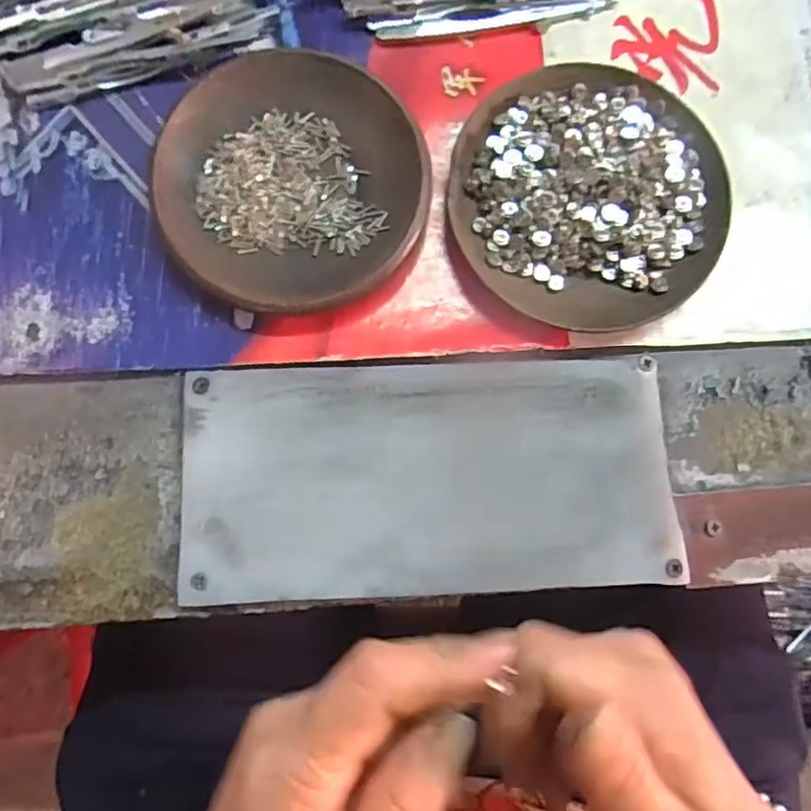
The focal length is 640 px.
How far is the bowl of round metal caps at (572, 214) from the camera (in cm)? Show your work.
Endpoints: (445, 197), (732, 197)
Real span ≈ 12.3 cm
Span in the image = 732 − 445 = 287 px
Distance = focal length × real span ÷ span in the image = 640 × 12.3 ÷ 287 = 27.4 cm
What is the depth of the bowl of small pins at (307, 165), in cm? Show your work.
Endpoints: (151, 180), (431, 180)
Real span ≈ 12.0 cm
Span in the image = 431 − 151 = 280 px
Distance = focal length × real span ÷ span in the image = 640 × 12.0 ÷ 280 = 27.4 cm
